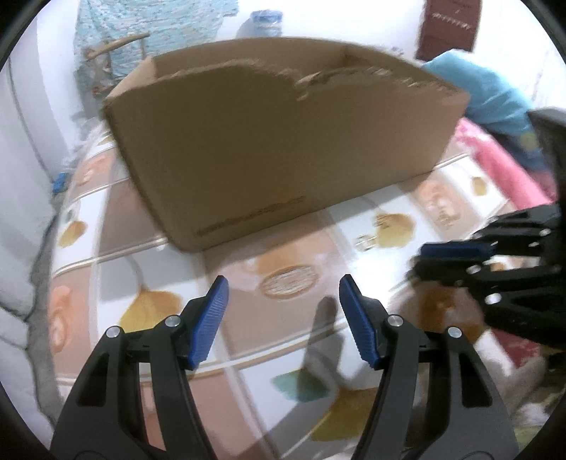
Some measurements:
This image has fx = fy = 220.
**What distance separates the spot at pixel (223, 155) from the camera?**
88mm

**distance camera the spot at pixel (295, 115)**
86mm

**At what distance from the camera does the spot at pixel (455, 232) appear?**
162mm

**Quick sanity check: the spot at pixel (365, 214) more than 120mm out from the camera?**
yes

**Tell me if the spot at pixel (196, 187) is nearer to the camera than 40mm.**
no

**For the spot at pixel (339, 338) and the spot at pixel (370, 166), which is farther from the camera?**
the spot at pixel (370, 166)

